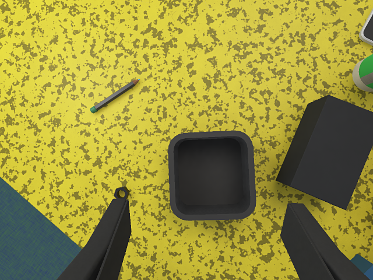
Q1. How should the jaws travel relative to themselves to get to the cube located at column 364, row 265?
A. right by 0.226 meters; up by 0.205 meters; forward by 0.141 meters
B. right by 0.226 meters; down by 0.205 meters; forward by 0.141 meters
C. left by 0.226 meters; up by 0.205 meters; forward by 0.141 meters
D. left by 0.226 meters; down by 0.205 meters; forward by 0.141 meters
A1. B. right by 0.226 meters; down by 0.205 meters; forward by 0.141 meters

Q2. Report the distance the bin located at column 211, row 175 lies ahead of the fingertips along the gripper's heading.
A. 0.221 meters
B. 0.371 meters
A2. A. 0.221 meters

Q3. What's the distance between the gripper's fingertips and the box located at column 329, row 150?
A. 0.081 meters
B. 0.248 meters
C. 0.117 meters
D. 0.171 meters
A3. B. 0.248 meters

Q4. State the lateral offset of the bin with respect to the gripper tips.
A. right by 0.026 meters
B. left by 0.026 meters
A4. A. right by 0.026 meters

